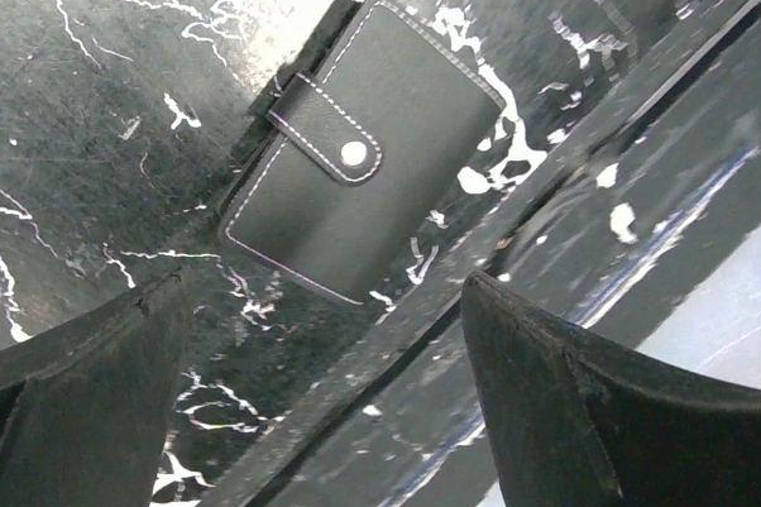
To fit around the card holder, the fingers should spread 10.3 cm.
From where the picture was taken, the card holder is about 20.1 cm away.
